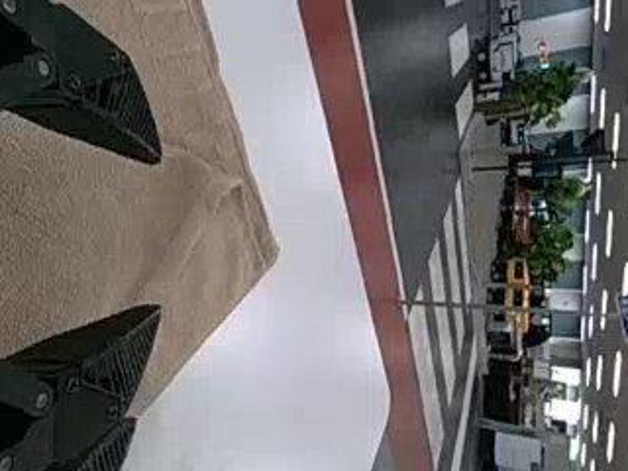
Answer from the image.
Q1. Please report the distance between the lens and the surface at x=285, y=263.
A1. It's about 47cm away.

Q2. From the camera's point of view, which is nearer: the surface at x=415, y=228 or the surface at x=440, y=279?
A2. the surface at x=415, y=228

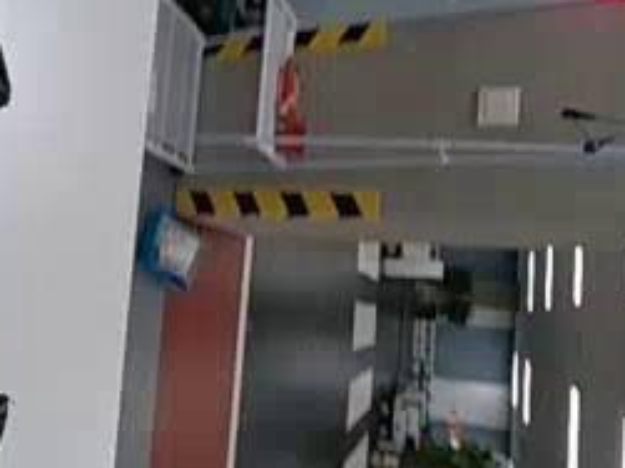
Q3. Please report the distance between the lens and the surface at x=606, y=113.
A3. It's about 180cm away.

Q4. From the camera's point of view, which is nearer: the surface at x=357, y=272 or the surface at x=449, y=85?
A4. the surface at x=449, y=85

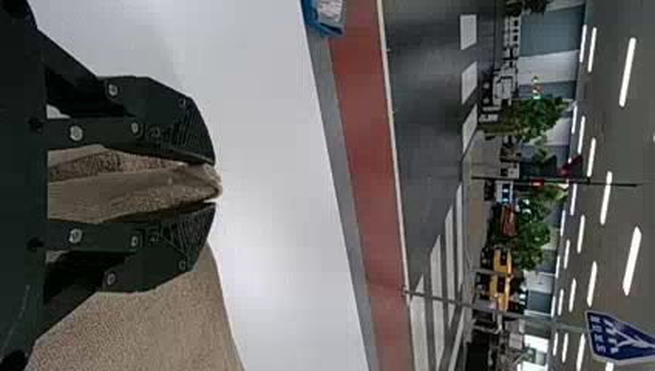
Q5. Please report the distance between the lens and the surface at x=609, y=200.
A5. It's about 704cm away.

Q6. From the camera's point of view, which is nearer: the surface at x=431, y=200 or the surface at x=414, y=42?
A6. the surface at x=414, y=42

